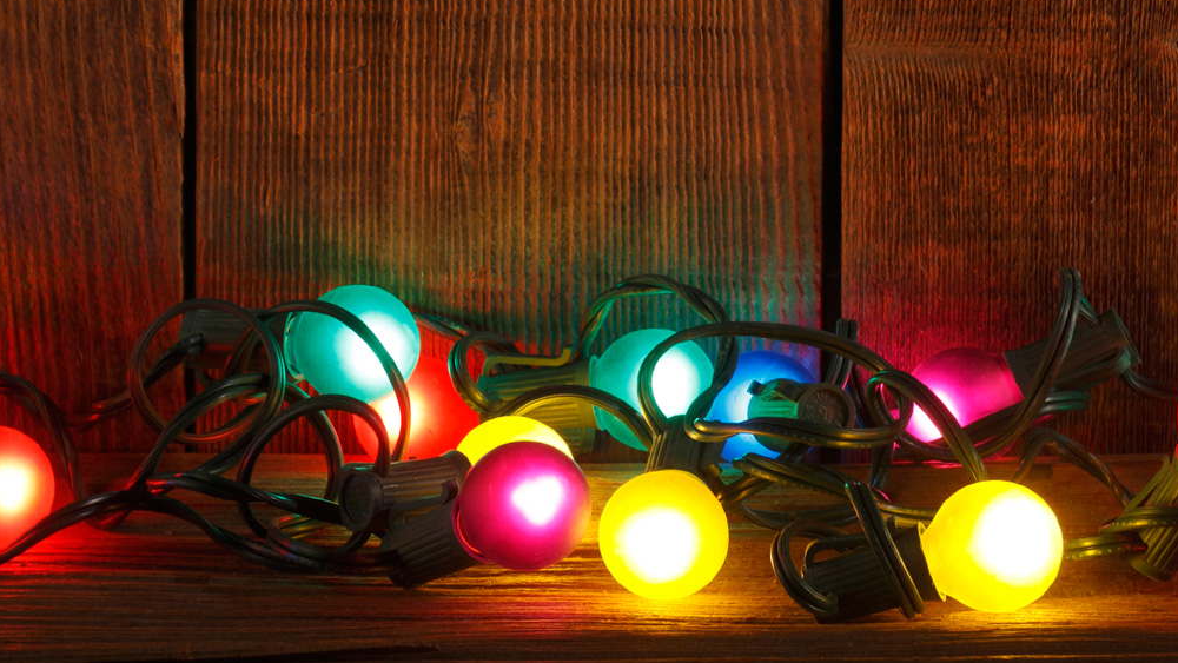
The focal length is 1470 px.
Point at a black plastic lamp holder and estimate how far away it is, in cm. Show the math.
Location: (872, 578)
Endpoints: (812, 587), (928, 571)
Size in pixels = sqrt((928 - 812)^2 + (587 - 571)^2) = 117 px
Physical size: about 2.5 cm
Distance = focal length * physical size / size in pixels = 1470 * 2.5 / 117 = 31.4 cm
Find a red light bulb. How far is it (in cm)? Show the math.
Location: (523, 506)
Endpoints: (458, 532), (587, 481)
Size in pixels = sqrt((587 - 458)^2 + (532 - 481)^2) = 139 px
Physical size: about 3.0 cm
Distance = focal length * physical size / size in pixels = 1470 * 3.0 / 139 = 31.7 cm
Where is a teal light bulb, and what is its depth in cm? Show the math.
Location: (346, 347)
Endpoints: (286, 358), (416, 327)
Size in pixels = sqrt((416 - 286)^2 + (358 - 327)^2) = 134 px
Physical size: about 3.4 cm
Distance = focal length * physical size / size in pixels = 1470 * 3.4 / 134 = 37.3 cm
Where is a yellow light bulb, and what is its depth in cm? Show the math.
Location: (993, 547)
Endpoints: (921, 550), (1064, 543)
Size in pixels = sqrt((1064 - 921)^2 + (550 - 543)^2) = 143 px
Physical size: about 3.0 cm
Distance = focal length * physical size / size in pixels = 1470 * 3.0 / 143 = 30.8 cm
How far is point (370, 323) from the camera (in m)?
0.378
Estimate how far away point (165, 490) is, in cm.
35.5
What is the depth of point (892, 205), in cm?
41.0
